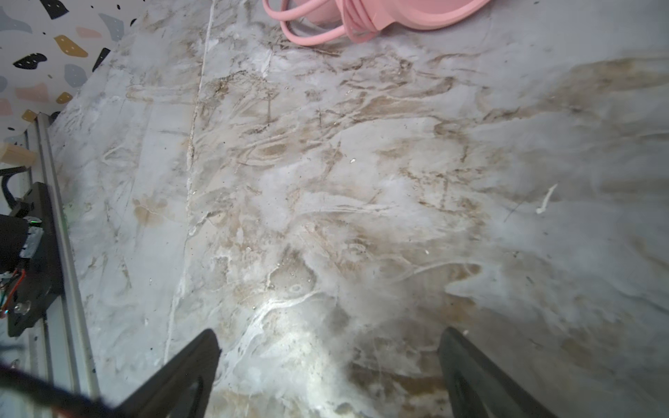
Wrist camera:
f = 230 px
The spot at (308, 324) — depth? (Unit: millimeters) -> around 146 mm
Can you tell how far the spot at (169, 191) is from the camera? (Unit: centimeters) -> around 23.5 cm
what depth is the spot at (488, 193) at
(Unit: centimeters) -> around 13.2 cm
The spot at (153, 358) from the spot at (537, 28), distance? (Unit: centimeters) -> around 34.6 cm
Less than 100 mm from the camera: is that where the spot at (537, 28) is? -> no
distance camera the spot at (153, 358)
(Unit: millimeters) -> around 182 mm
